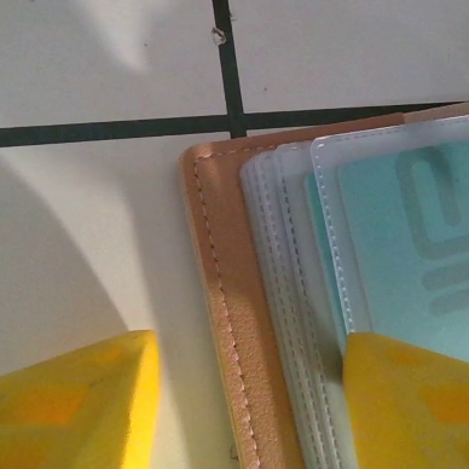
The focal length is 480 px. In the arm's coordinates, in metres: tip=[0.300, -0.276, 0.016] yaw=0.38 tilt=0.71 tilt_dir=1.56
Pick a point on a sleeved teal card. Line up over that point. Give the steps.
Sleeved teal card: at (440, 252)
Going straight down, the gripper lands at: (245, 353)
Offset right in the picture ≈ 0.041 m
Offset up in the picture ≈ 0.020 m
Picture right, in the arm's axes = (cos(yaw), sin(yaw)) = (cos(0.38), sin(0.38)) = (0.929, 0.371)
Picture up, in the arm's axes = (-sin(yaw), cos(yaw)) = (-0.371, 0.929)
Move = offset right × picture right + offset up × picture up = 0.041 × (0.929, 0.371) + 0.020 × (-0.371, 0.929) = (0.031, 0.034) m
Goal = tip + move = (0.300, -0.276) + (0.031, 0.034) = (0.331, -0.242) m
Length of the move = √(0.031² + 0.034²) = 0.046 m
Lined up to begin with (within 0.02 m)? 0.046 ≥ 0.02, so no
